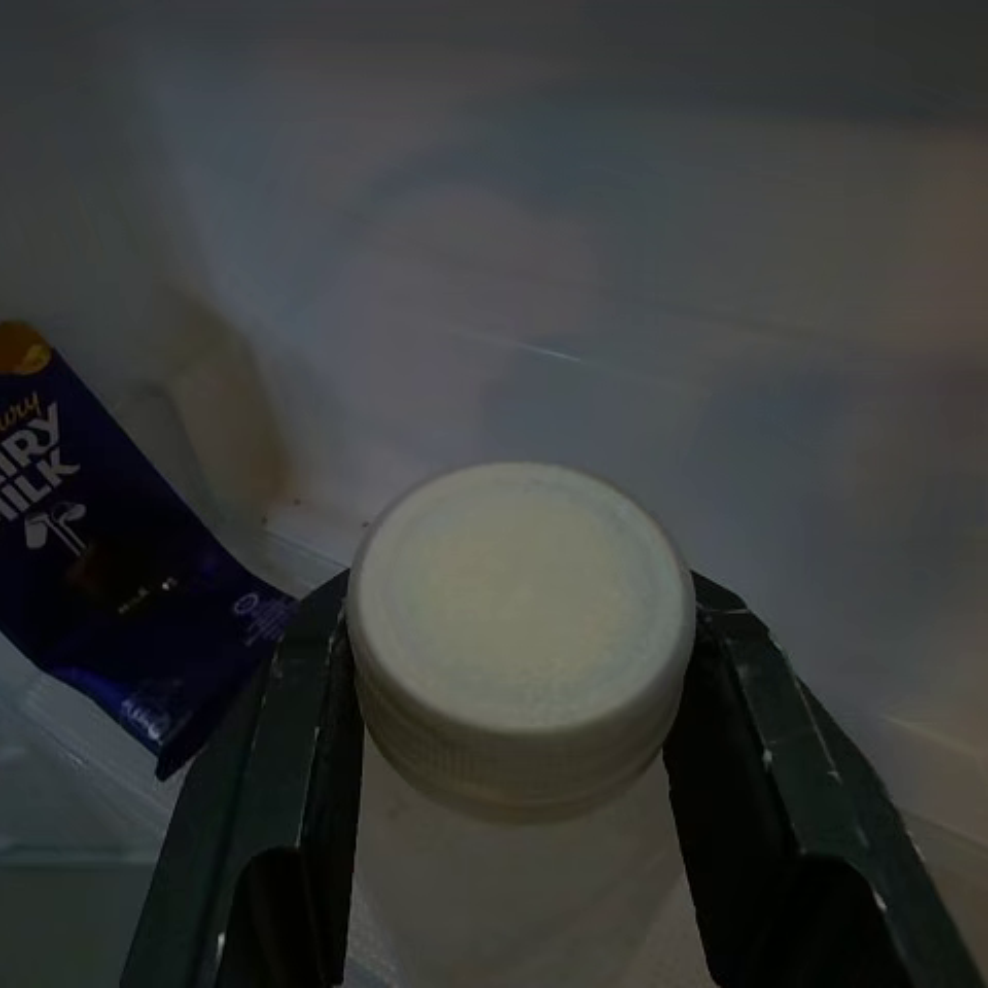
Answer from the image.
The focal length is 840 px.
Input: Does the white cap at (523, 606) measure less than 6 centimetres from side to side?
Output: yes
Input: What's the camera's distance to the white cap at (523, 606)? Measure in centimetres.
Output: 8.3
